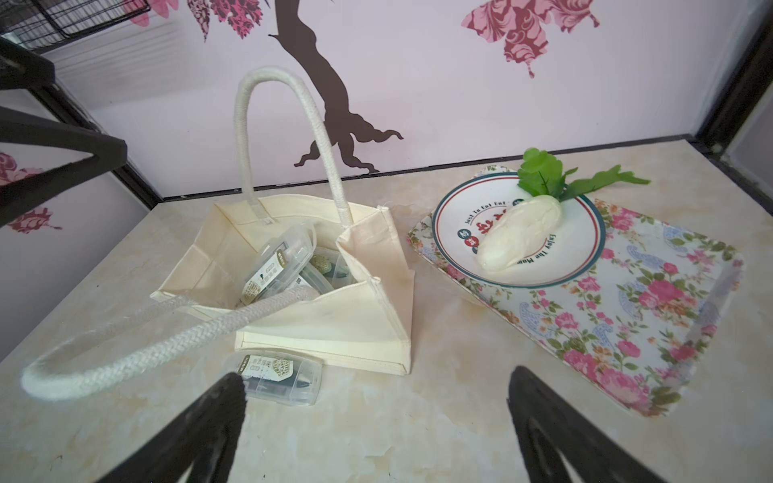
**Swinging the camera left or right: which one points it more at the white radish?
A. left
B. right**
B

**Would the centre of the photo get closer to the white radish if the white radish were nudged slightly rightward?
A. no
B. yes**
A

